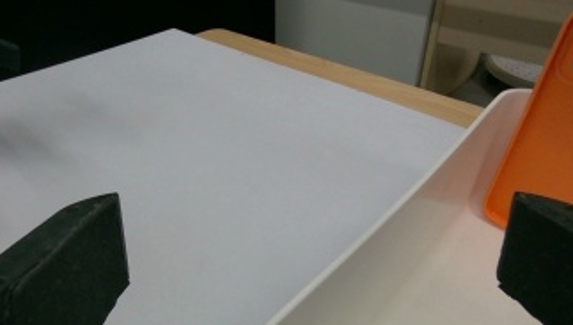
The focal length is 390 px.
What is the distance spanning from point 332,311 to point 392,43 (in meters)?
1.529

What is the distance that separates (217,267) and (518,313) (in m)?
0.194

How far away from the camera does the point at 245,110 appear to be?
45.4 centimetres

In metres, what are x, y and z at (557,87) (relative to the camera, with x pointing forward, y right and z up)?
(0.254, 0.175, 0.048)

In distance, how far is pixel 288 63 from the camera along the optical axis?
24.32 inches

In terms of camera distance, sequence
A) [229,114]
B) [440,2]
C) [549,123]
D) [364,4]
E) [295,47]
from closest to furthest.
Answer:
[549,123], [229,114], [440,2], [364,4], [295,47]

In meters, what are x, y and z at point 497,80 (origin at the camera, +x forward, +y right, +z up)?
(1.893, 1.014, 0.390)

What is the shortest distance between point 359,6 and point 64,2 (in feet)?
3.431

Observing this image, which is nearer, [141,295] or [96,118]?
[141,295]

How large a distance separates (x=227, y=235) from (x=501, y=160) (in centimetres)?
20.8

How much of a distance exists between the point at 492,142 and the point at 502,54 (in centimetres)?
123.5

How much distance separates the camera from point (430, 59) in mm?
1487

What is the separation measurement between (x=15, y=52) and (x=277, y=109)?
10.75 inches

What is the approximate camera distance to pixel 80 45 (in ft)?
3.618

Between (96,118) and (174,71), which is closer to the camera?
(96,118)

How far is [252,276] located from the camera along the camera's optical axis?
10.30 inches

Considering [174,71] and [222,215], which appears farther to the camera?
[174,71]

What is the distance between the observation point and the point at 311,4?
169.7 centimetres

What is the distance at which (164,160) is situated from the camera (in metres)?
0.375

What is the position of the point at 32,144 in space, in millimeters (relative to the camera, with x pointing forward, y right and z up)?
(404, -271, 19)

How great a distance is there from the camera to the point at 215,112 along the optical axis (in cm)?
45.3

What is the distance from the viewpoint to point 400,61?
61.37 inches

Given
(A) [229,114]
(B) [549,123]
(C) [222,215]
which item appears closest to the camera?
(B) [549,123]
